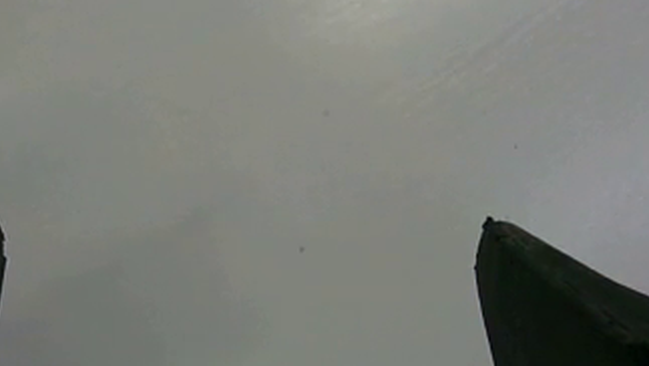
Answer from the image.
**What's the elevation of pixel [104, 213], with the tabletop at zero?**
Approx. 0.0 centimetres.

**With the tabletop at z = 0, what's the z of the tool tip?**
Approx. 23.4 centimetres.

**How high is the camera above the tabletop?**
Approx. 38.0 centimetres.

